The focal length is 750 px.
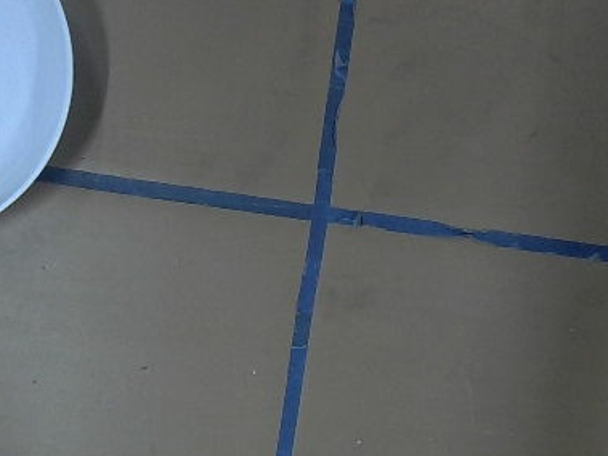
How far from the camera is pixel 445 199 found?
464mm

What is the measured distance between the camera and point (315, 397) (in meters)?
0.47

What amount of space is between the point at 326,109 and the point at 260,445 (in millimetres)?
212

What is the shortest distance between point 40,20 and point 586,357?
391mm

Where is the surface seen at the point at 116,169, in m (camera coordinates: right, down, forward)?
(-0.113, -0.035, 0.450)

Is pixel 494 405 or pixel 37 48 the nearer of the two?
pixel 37 48

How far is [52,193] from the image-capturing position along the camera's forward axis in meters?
0.45

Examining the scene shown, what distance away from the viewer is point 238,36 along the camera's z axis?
17.75 inches

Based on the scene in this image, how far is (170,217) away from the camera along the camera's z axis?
453mm

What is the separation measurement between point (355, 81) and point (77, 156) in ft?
0.57

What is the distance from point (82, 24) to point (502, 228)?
282 millimetres

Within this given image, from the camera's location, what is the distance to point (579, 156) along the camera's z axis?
0.47 metres

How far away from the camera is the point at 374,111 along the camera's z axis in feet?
1.50

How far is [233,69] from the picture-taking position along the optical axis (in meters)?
0.45

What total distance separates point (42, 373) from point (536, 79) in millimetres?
352

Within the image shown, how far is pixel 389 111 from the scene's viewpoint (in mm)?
459

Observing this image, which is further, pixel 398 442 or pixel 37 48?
pixel 398 442

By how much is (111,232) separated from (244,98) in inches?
4.48

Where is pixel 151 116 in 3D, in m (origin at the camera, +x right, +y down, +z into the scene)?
(-0.091, -0.067, 0.450)

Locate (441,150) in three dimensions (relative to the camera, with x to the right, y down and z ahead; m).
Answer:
(0.084, -0.047, 0.463)
